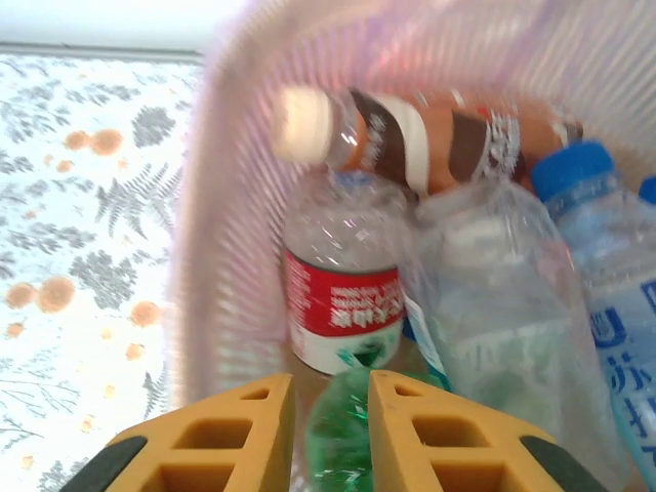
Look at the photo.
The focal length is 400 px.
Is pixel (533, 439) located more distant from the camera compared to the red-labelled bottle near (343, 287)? No.
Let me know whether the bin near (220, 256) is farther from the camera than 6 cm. Yes.
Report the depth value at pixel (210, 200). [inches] Pixel (210, 200) sits about 5.5 in away.
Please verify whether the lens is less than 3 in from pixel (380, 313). No.
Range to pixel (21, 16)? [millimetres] It's roughly 565 mm from the lens.
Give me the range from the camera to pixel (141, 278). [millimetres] About 440 mm.
